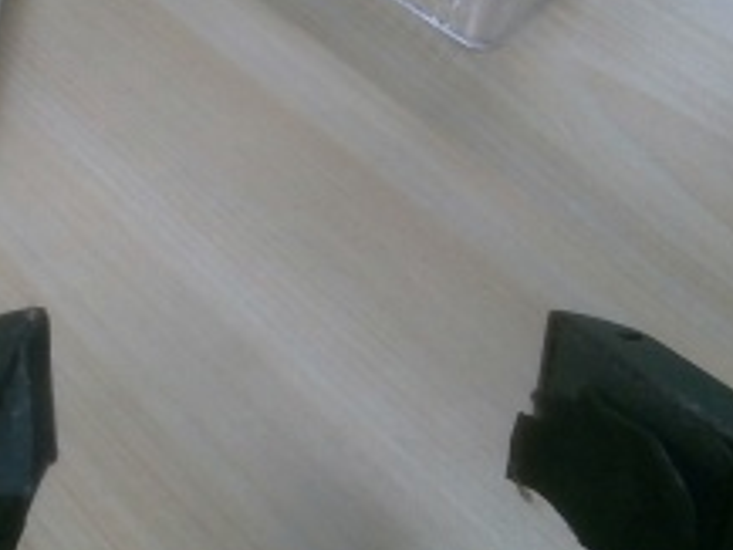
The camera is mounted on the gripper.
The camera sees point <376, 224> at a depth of 0.185 m.
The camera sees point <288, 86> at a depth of 0.200 m.
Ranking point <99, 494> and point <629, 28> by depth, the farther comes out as point <629, 28>.
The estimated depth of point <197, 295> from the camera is 0.169 m.
